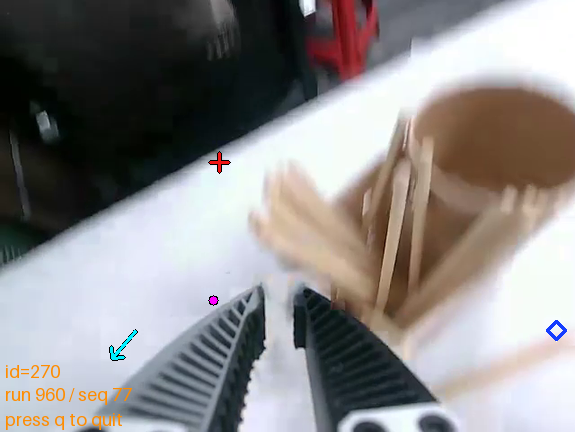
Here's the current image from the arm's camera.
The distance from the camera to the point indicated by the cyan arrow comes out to 33.5cm.
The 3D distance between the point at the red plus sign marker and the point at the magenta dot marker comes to 13.3cm.
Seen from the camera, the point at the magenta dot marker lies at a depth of 33.4cm.
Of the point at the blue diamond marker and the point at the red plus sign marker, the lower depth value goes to the point at the blue diamond marker.
